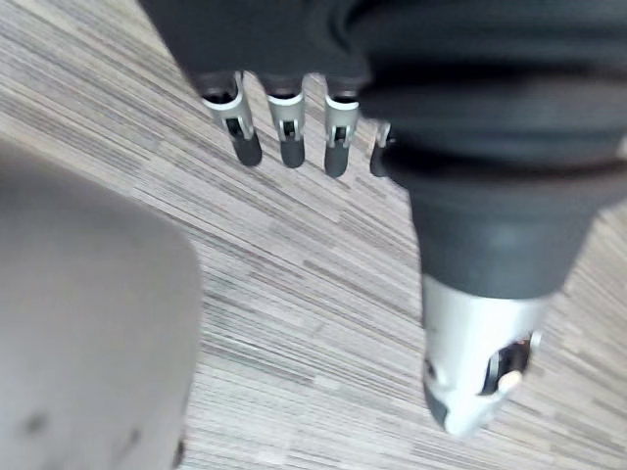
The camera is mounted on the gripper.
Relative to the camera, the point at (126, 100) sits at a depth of 49.4 cm.
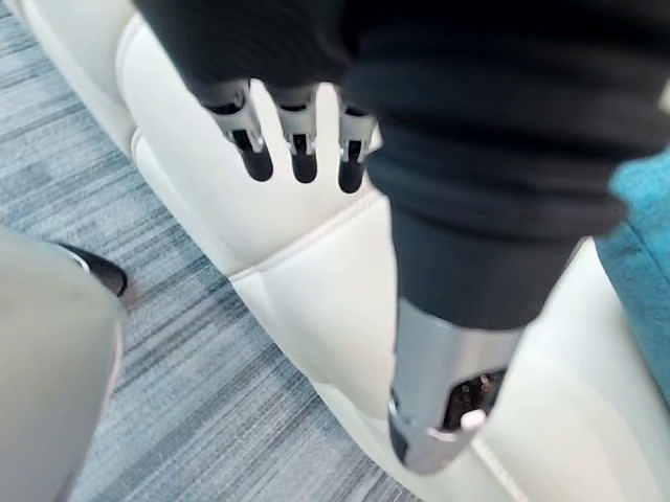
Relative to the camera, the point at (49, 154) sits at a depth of 49.1 cm.
